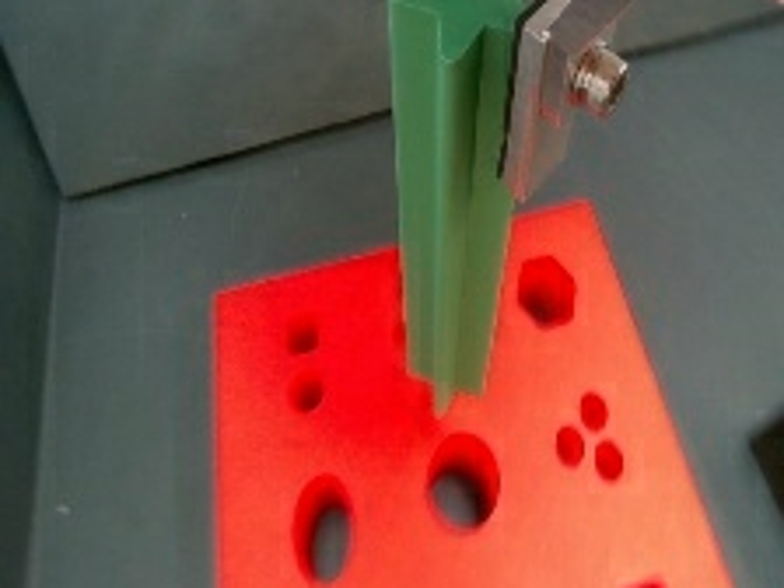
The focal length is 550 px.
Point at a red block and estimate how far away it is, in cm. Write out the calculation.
Pixel: (593, 540)
Edges: (218, 432), (673, 432)
Size in the image = 673 - 218 = 455 px
True size: about 23.2 cm
Depth = focal length * true size / size in the image = 550 * 23.2 / 455 = 28.0 cm
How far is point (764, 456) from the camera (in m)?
0.320
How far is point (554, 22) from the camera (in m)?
0.108
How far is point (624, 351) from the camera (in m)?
0.301
